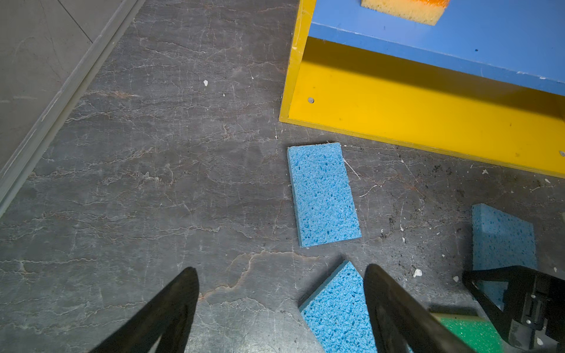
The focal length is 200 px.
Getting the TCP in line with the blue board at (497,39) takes 0.202 m to the right and 0.105 m up.
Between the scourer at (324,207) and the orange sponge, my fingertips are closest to the scourer.
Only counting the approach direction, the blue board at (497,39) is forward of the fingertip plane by 0.147 m.
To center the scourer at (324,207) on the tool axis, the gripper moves 0.056 m to the right and 0.063 m down.
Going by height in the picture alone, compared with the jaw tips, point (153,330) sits lower.
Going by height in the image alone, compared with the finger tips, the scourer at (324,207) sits higher.
